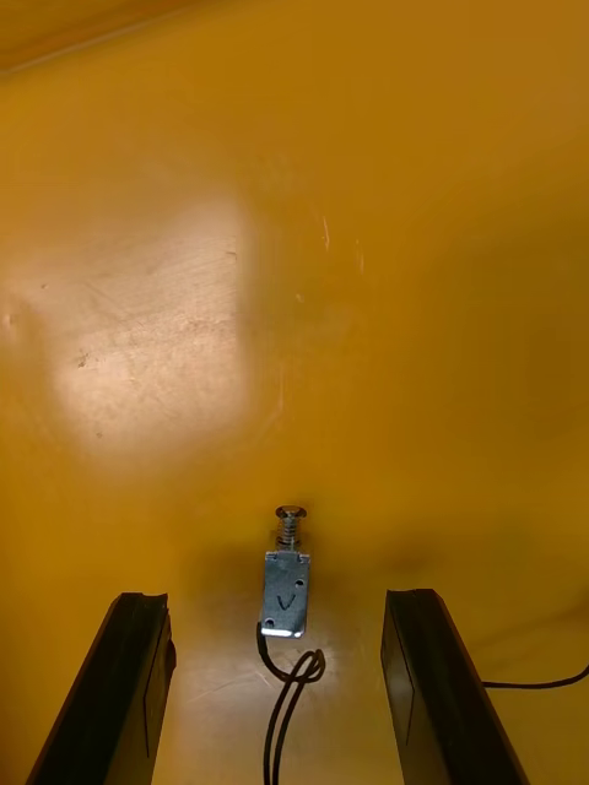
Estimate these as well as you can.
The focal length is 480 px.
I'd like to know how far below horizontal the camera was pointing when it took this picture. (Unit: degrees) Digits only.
80
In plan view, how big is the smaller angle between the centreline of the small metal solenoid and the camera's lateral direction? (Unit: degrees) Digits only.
87
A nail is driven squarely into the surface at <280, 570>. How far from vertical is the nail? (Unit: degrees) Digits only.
3
